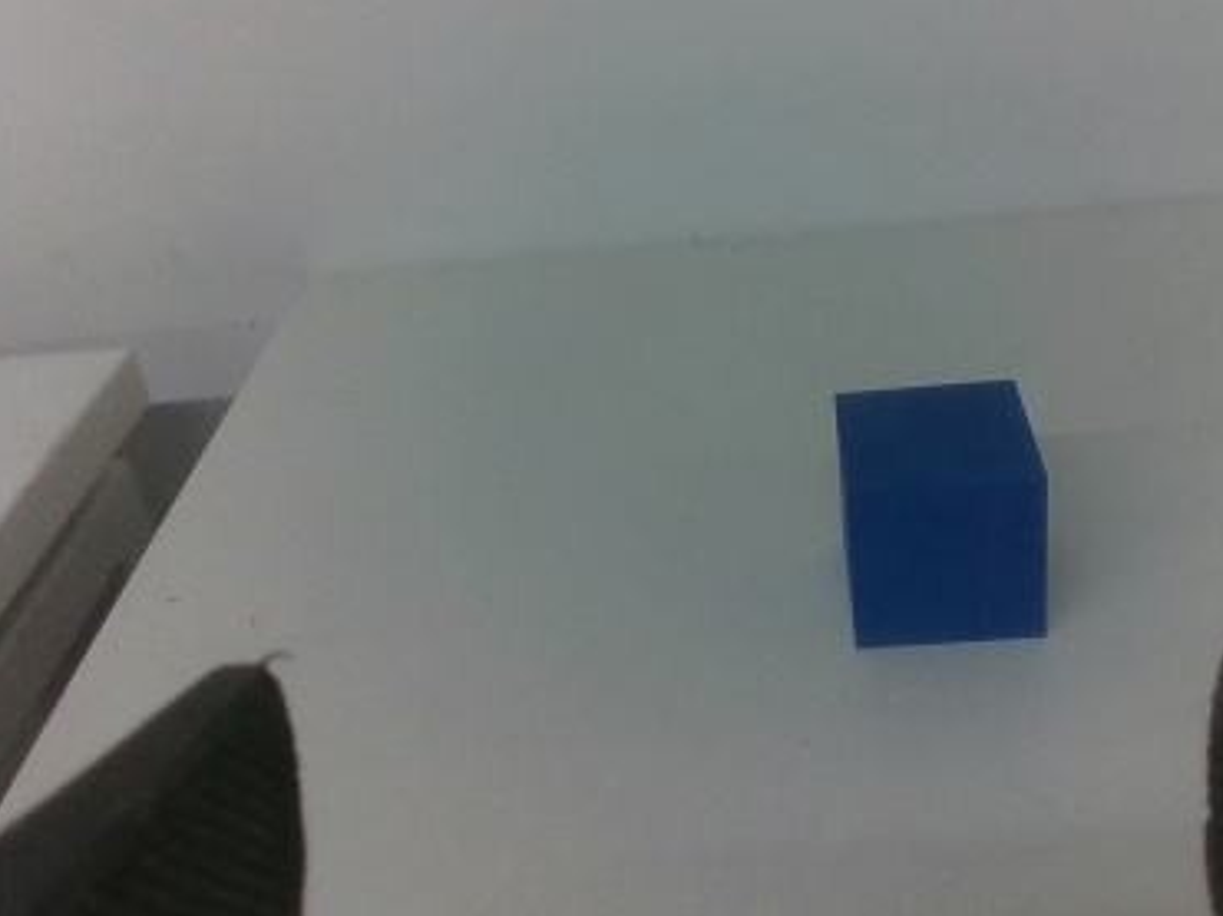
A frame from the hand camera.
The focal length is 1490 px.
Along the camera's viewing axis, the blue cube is 15.1 inches out.
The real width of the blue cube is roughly 2.0 inches.
